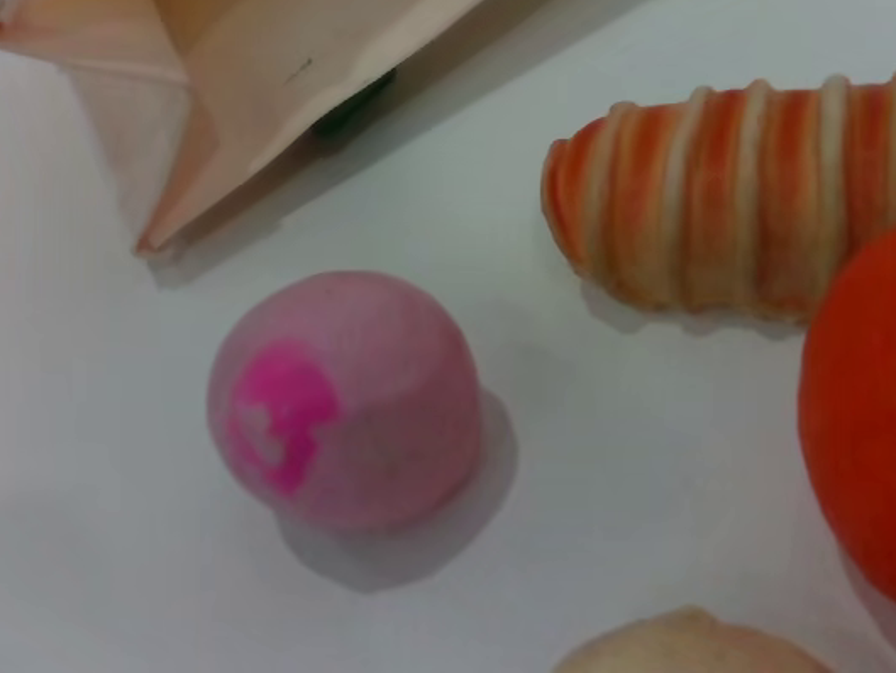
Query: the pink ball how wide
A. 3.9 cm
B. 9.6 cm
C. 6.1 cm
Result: C.
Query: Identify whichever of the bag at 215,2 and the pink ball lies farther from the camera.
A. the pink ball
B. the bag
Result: B.
